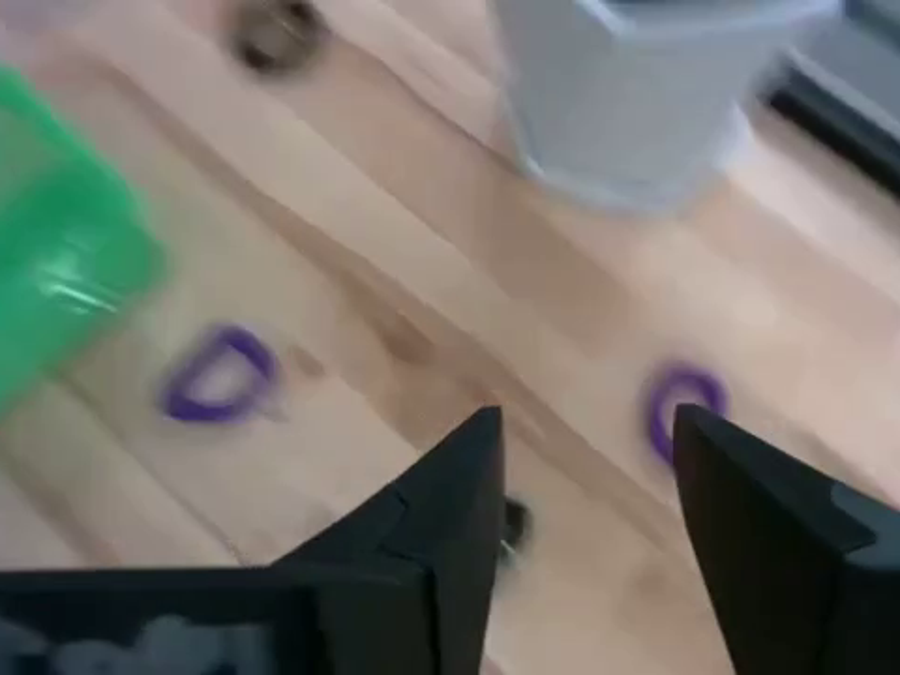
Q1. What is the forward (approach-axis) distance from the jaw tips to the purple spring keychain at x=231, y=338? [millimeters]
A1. Around 179 mm forward.

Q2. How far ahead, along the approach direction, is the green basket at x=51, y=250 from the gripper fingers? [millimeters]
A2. That'd be 175 mm.

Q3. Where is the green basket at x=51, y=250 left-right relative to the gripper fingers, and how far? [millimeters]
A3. About 235 mm left.

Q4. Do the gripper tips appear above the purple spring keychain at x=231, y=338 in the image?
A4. No.

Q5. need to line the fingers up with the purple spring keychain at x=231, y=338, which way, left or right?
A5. Hmm, left.

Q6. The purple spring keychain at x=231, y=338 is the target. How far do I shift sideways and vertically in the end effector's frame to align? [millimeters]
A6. You'd move 161 mm left and 50 mm down.

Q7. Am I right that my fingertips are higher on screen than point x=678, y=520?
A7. Yes.

